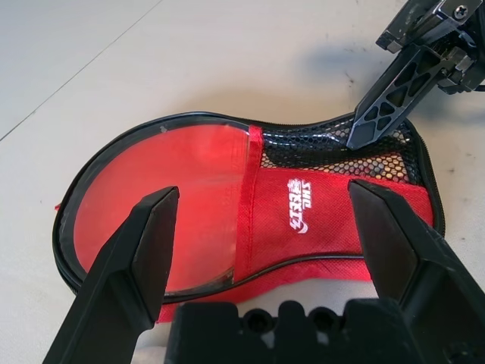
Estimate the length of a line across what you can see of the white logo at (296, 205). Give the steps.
Actual span ≈ 1.5 cm
Opposite edges: (289, 206), (311, 205)
Apparent span = sqrt((311 - 289)^2 + (206 - 205)^2) = 22 px
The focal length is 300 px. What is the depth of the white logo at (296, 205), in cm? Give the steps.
Depth = focal length * actual span / apparent span = 300 * 1.5 / 22 = 20.5 cm
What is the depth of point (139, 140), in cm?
29.4
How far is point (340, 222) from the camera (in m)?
0.193
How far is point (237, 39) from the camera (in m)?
0.387
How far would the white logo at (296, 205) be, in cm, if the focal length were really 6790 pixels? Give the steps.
Depth = focal length * actual span / apparent span = 6790 * 1.5 / 22 = 463.0 cm
